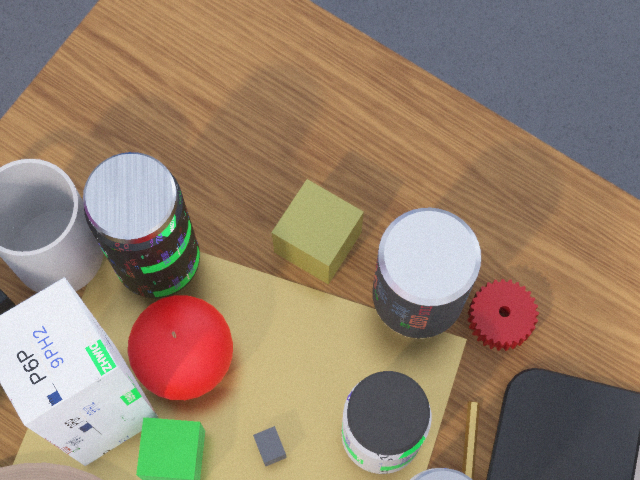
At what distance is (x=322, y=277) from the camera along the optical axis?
956mm

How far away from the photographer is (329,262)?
3.006 ft

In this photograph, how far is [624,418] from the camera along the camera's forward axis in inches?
36.28

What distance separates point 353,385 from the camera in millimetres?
938

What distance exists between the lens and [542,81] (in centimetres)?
183.5

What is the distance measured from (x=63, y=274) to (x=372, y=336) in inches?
9.69

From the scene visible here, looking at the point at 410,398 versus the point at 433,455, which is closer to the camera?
the point at 410,398

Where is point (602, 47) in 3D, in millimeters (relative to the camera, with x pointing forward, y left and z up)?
(1853, -439, 299)

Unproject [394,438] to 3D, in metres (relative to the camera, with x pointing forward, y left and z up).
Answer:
(0.820, -0.051, -0.136)

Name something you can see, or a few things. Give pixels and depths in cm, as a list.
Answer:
- gear (508, 305): 93.7 cm
- block (317, 231): 92.4 cm

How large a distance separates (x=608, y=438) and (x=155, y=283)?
0.37 metres

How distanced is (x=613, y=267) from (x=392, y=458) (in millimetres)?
265

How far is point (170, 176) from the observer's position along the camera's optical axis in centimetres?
82.9

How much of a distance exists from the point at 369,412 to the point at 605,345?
0.760 feet

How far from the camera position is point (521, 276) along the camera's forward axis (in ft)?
3.17

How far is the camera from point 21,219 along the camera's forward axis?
3.150ft

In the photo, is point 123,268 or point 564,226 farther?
point 564,226

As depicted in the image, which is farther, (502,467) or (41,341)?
(502,467)
